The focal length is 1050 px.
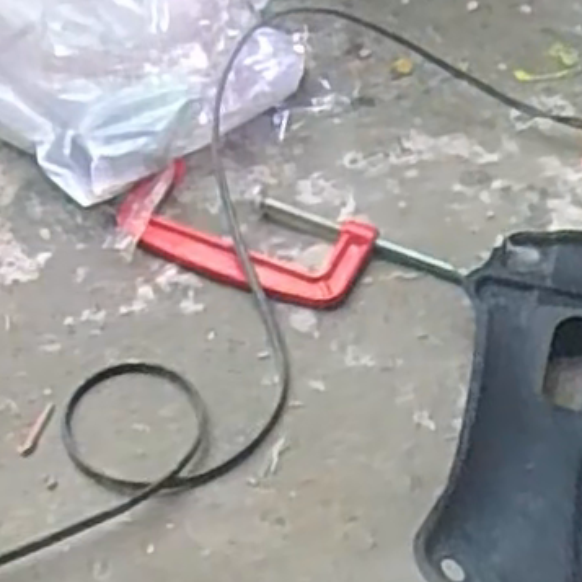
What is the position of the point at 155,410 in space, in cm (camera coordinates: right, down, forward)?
(-9.4, 8.2, 73.4)

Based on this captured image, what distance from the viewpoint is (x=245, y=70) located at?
88.6 cm

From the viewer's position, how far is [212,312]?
799mm

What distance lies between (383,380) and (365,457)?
68 mm

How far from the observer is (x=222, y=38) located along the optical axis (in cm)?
85.4

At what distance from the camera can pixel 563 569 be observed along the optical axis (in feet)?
1.863

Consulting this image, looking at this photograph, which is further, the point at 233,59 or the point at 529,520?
the point at 233,59

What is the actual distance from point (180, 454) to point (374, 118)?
15.67 inches

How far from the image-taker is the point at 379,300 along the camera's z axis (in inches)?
31.98

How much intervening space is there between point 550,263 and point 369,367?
6.45 inches

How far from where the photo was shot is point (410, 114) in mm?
968

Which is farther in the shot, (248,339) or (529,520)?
(248,339)

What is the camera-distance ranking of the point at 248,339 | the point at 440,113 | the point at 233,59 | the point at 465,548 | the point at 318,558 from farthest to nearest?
the point at 440,113
the point at 233,59
the point at 248,339
the point at 318,558
the point at 465,548

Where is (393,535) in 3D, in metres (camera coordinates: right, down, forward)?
(0.065, 0.155, 0.680)

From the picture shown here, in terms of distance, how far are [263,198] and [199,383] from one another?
0.659 ft

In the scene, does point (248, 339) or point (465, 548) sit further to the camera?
point (248, 339)

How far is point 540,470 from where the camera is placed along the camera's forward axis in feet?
2.056

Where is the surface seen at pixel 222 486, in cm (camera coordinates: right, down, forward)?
(-4.5, 12.8, 69.8)

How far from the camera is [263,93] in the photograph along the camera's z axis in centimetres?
92.4

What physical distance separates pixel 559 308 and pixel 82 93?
0.414m

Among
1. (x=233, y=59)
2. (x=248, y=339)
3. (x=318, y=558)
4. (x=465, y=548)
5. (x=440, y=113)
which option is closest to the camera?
(x=465, y=548)

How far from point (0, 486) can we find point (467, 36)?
2.135 feet

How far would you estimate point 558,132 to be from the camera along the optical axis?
3.041 ft
